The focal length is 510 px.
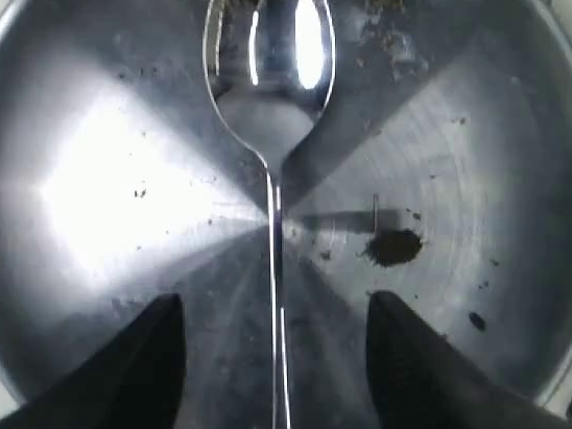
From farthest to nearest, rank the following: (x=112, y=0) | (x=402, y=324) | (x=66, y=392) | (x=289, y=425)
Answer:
(x=289, y=425), (x=112, y=0), (x=402, y=324), (x=66, y=392)

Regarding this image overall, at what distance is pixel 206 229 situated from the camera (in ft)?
0.566

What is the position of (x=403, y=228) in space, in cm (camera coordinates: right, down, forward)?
(3.9, 0.4, 17.2)

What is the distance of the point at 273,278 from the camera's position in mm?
176

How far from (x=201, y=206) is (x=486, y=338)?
0.343 feet

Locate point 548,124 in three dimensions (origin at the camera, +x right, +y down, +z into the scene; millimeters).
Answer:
(79, -27, 159)

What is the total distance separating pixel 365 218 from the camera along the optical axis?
6.76 inches

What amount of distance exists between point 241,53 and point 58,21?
0.194 ft

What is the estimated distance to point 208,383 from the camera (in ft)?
0.600

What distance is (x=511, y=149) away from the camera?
6.46 inches

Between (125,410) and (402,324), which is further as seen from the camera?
(402,324)

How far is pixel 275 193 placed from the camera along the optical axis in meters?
0.170

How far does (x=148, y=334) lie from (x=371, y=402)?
0.369 ft

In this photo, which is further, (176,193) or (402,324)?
(176,193)

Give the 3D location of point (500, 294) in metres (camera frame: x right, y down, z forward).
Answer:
(0.070, 0.026, 0.174)

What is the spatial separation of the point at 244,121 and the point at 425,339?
0.087 m

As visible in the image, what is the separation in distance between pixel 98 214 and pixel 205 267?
40 mm

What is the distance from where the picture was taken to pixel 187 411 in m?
0.184

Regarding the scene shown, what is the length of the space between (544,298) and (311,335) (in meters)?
0.076

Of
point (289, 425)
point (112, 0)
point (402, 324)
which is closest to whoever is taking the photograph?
point (402, 324)

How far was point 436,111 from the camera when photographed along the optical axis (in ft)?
0.539

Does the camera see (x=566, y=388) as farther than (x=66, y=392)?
Yes

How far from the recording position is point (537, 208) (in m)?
0.166
